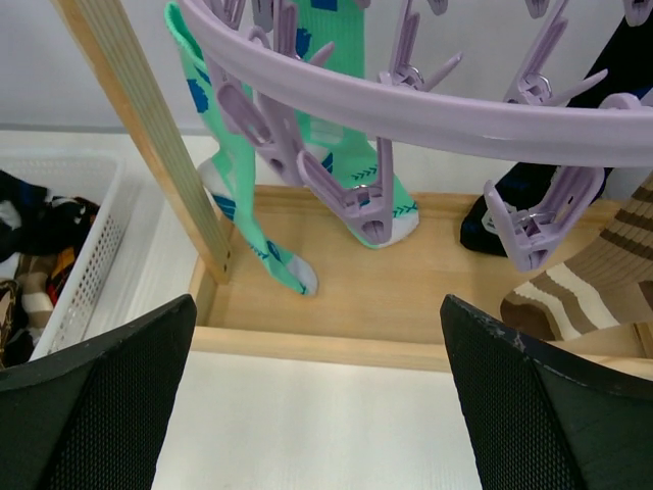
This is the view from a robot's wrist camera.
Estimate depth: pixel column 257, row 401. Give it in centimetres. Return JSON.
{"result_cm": 47.0}
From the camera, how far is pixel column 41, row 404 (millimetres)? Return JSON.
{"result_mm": 69}
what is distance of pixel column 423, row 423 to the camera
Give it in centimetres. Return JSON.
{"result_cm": 45.0}
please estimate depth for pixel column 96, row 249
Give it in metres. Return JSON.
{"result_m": 0.508}
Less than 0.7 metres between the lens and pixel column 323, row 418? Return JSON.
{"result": true}
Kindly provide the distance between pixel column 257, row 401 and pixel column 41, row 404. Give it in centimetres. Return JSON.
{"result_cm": 43.1}
